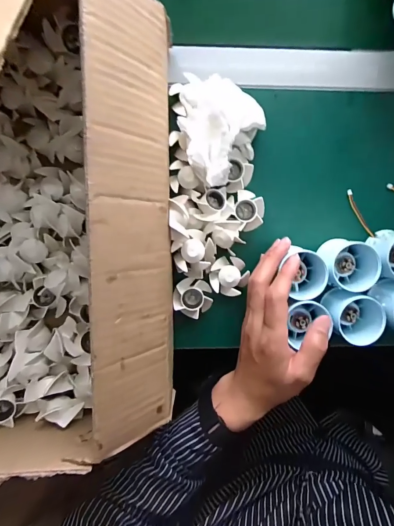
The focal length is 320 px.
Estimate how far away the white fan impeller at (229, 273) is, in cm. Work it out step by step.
Endpoints: (208, 275), (249, 275)
Physical size ≈ 4.7 cm
Size in pixels = 249 - 208 = 41 px
Distance from the camera = focal length · physical size / size in pixels = 320 · 4.7 / 41 = 36.7 cm
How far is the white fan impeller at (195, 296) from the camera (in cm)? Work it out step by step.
Endpoints: (192, 278), (193, 319)
Physical size ≈ 4.6 cm
Size in pixels = √((193 - 192)² + (319 - 278)²) = 41 px
Distance from the camera = focal length · physical size / size in pixels = 320 · 4.6 / 41 = 35.9 cm
